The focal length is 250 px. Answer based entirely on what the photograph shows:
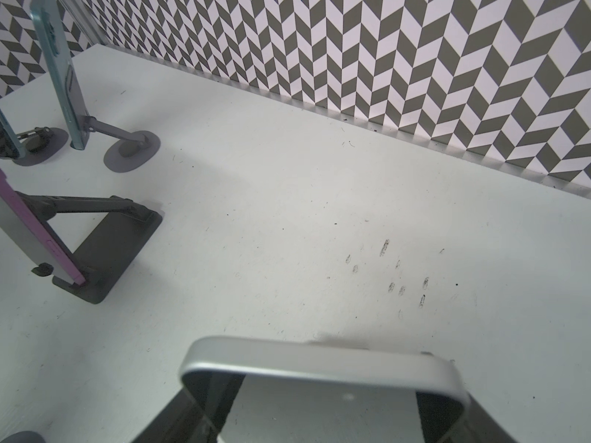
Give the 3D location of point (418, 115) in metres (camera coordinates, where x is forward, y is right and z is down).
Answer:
(0.349, 0.176, -0.142)

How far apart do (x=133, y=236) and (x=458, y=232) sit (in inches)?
14.83

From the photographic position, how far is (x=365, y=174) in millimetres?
321

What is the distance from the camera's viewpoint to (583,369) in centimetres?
17.7

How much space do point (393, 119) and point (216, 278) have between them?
0.328 meters

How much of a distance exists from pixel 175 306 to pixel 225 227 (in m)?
0.097

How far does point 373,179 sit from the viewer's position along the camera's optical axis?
31.5 cm

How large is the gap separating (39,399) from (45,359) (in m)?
0.034

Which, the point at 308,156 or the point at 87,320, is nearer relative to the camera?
the point at 87,320

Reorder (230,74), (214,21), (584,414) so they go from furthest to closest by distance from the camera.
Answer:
(230,74) → (214,21) → (584,414)

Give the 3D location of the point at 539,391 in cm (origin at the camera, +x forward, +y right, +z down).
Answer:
(17.5, 19.3, 12.6)

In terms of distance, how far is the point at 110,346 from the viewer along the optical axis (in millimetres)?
250

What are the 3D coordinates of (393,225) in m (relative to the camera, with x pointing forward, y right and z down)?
(0.274, 0.113, 0.004)

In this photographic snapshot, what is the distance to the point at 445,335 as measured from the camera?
0.679 ft

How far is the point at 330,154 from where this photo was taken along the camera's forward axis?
349 mm

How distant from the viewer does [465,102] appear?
304mm

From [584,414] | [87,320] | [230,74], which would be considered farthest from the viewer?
[230,74]

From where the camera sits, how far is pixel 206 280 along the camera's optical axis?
27.1 centimetres

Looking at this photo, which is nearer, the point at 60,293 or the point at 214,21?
the point at 60,293

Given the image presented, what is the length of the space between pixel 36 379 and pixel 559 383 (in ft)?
1.514

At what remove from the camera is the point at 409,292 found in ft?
0.760

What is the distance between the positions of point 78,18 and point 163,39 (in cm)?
26.8

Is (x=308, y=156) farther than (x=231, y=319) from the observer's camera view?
Yes
